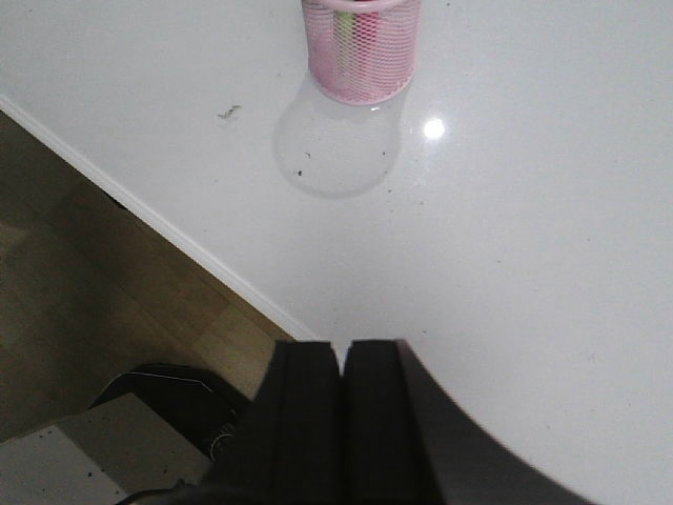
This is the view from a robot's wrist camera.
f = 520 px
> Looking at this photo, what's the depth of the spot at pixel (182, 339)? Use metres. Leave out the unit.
1.142
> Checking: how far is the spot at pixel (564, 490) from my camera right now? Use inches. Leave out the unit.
2.8
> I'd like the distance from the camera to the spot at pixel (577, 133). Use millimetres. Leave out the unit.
370
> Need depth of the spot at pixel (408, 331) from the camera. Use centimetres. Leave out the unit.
32.7
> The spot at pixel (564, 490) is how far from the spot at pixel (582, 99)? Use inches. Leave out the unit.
14.5
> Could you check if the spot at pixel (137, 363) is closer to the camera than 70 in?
Yep.
